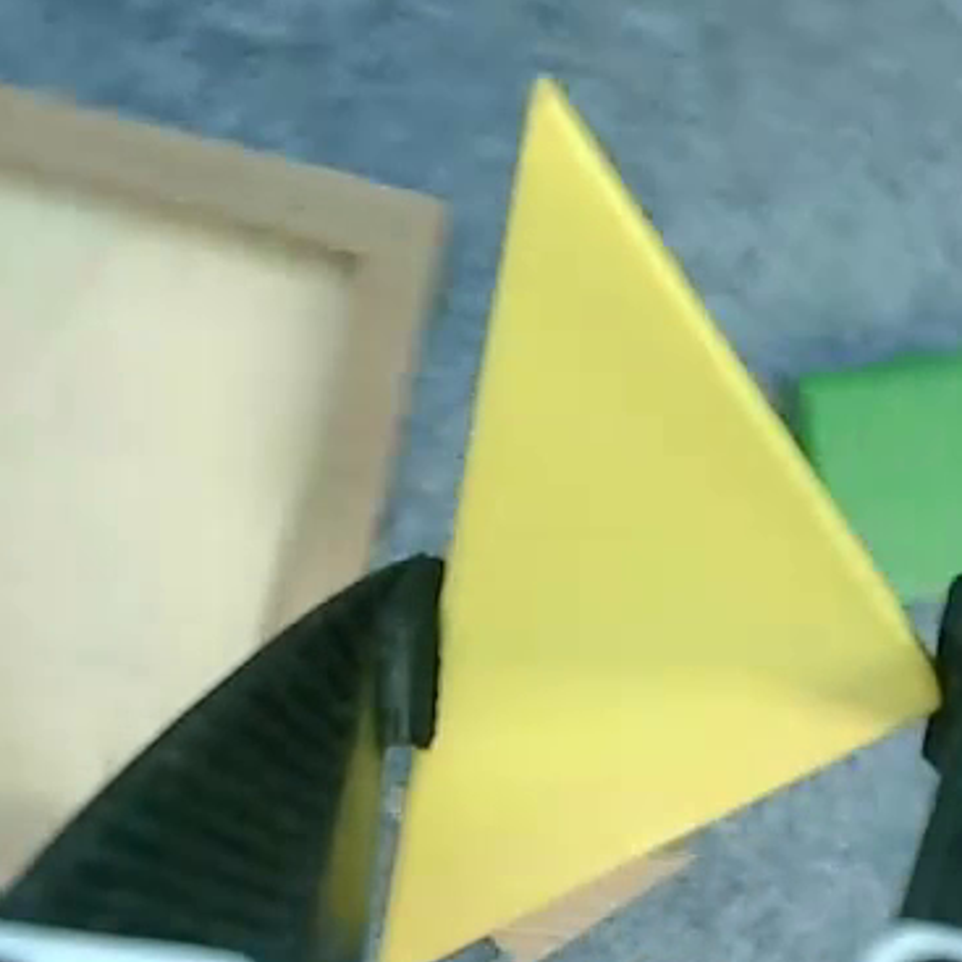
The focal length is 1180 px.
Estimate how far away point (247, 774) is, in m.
0.09
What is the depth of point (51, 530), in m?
0.18
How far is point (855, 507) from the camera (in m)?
0.17
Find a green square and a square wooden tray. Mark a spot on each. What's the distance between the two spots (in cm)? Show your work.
Green square: at (923, 444), depth: about 17.2 cm
Square wooden tray: at (137, 334), depth: about 17.4 cm
Offset across the image: about 11.6 cm
Depth offset = 17.4 - 17.2 = 0.2 cm
Distance = sqrt(offset across the image^2 + depth offset^2) = sqrt(11.6^2 + 0.2^2) = 11.6 cm
